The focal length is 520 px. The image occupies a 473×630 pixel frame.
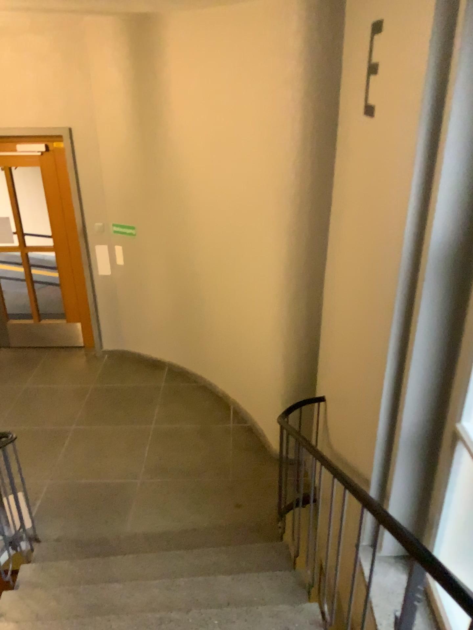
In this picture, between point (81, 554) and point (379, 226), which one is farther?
point (81, 554)

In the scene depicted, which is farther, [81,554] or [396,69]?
[81,554]

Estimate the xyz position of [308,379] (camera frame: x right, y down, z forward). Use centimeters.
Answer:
(54, 53, 391)

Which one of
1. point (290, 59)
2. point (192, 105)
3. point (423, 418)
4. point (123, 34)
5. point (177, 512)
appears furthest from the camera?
point (123, 34)

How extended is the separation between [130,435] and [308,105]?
3100 millimetres

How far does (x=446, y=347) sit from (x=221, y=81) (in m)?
2.74

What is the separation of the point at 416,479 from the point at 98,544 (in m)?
2.11

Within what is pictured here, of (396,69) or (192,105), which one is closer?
(396,69)

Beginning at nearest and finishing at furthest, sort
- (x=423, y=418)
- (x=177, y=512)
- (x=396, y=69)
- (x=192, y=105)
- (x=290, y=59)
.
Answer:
1. (x=396, y=69)
2. (x=423, y=418)
3. (x=290, y=59)
4. (x=177, y=512)
5. (x=192, y=105)

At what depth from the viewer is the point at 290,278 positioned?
362 centimetres

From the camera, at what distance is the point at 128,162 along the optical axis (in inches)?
195

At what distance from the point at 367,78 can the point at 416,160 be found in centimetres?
77

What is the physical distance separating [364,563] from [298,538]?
22.6 inches

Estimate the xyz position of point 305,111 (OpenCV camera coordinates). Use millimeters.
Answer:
(426, -1203, 3166)

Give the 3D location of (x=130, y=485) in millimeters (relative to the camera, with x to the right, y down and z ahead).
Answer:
(-825, 1391, 4090)

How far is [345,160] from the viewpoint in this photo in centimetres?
281

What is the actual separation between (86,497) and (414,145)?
3.43 meters

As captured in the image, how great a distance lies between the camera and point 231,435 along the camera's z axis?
4.63 metres

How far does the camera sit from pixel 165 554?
3.21 m

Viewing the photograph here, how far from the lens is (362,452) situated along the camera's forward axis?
2.58m

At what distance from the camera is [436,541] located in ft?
7.52

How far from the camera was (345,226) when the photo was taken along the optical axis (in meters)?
2.79

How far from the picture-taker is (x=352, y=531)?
87.0 inches
